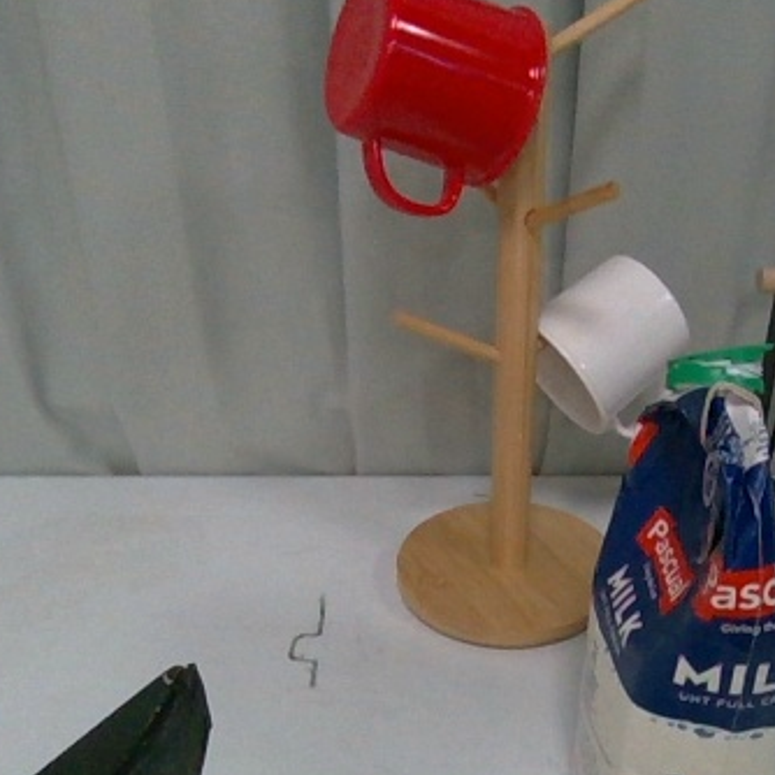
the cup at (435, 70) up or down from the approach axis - Up.
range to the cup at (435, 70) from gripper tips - 306 mm.
